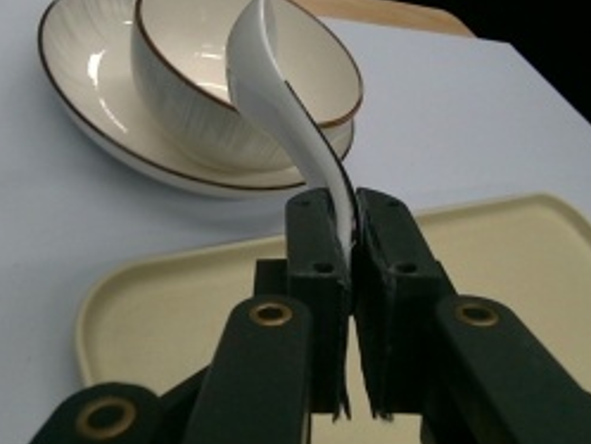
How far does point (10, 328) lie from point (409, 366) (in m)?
0.160

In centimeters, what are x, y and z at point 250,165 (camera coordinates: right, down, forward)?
(-2.1, -2.6, 23.4)

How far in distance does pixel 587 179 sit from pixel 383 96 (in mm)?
221

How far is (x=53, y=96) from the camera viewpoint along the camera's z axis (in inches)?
10.53

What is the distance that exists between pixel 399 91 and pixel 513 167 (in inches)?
4.55

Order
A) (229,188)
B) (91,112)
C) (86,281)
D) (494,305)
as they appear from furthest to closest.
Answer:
(91,112) > (229,188) > (86,281) > (494,305)

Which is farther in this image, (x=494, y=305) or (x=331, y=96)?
(x=331, y=96)

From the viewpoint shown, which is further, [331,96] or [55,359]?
[331,96]

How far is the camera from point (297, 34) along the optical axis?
0.279 meters

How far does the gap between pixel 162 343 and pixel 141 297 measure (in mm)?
21

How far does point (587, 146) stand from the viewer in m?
0.539

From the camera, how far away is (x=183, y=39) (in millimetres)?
266

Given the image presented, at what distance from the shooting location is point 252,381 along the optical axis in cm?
5.9

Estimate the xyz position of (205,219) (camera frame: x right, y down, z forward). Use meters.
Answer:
(-0.045, -0.001, 0.256)

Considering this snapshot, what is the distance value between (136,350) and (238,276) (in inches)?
2.33

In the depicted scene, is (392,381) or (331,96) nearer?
(392,381)

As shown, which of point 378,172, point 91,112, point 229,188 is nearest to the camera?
point 229,188

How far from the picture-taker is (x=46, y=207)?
22.3 centimetres

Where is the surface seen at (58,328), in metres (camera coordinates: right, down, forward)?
(-0.089, 0.040, 0.192)

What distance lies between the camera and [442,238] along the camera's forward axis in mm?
325

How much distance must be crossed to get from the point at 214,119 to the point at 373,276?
14.1cm

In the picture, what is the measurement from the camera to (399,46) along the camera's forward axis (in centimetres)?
50.2

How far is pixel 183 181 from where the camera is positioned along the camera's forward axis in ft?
0.751
